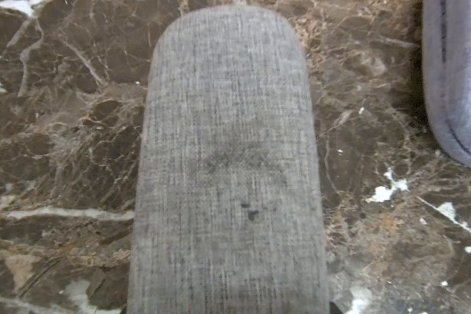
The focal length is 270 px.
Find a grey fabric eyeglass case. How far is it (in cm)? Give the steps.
Pixel: (228, 195)
Endpoints: (135, 206), (321, 206)
Span in the image = 321 - 135 = 186 px
Real span ~ 5.6 cm
Distance from the camera = focal length * real span / span in the image = 270 * 5.6 / 186 = 8.1 cm
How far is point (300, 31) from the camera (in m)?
0.159
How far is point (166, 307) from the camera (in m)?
0.072
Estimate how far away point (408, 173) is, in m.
0.147
